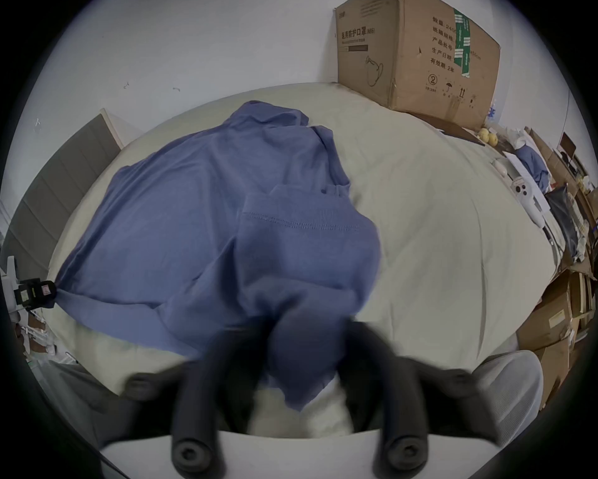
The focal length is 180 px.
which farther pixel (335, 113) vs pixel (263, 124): Pixel (335, 113).
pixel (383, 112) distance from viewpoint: 377 millimeters.
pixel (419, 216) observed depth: 173 millimeters.
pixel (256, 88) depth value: 741 millimeters.
